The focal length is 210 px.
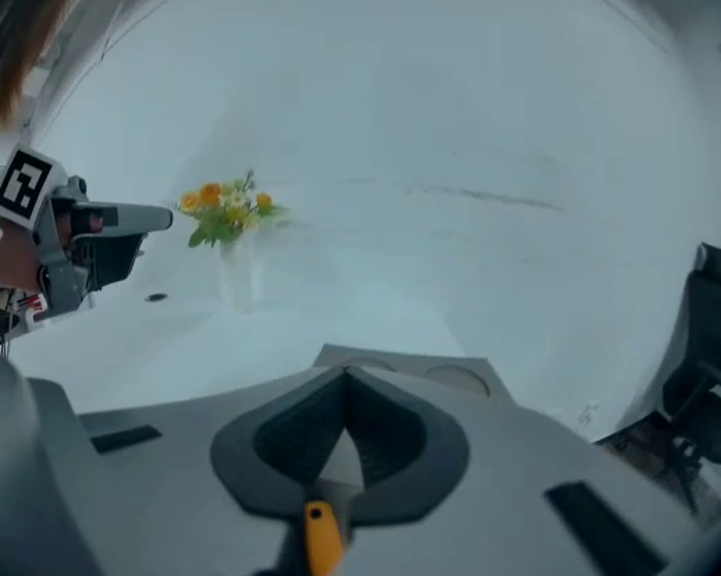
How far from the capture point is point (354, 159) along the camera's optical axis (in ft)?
1.311

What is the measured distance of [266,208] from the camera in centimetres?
39.4

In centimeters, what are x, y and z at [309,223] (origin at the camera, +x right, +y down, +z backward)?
(-11.5, -14.6, -45.1)

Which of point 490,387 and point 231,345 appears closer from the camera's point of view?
point 490,387

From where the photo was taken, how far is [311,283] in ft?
1.612

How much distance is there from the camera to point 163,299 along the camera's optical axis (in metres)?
0.454

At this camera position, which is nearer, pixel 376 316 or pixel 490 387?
pixel 490 387

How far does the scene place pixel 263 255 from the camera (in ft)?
1.582

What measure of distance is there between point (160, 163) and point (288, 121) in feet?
1.538

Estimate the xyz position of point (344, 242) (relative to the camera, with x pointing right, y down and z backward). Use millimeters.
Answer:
(-35, -101, -459)

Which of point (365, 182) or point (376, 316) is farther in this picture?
point (376, 316)

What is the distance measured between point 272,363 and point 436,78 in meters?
0.669

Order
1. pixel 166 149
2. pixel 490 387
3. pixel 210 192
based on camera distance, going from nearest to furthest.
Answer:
pixel 490 387 < pixel 210 192 < pixel 166 149

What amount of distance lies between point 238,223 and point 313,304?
0.252 meters

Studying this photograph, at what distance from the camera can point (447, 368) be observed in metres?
0.263

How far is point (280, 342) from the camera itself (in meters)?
0.384

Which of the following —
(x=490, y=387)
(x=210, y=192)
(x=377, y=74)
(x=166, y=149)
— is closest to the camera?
(x=490, y=387)

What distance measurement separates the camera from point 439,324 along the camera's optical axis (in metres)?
0.494

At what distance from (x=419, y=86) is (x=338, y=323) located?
1.829 ft

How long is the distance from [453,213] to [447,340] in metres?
0.274

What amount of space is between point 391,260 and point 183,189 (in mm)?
621

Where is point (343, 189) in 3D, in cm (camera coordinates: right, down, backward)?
(-3.6, -21.2, -42.3)

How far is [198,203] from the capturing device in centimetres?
26.9
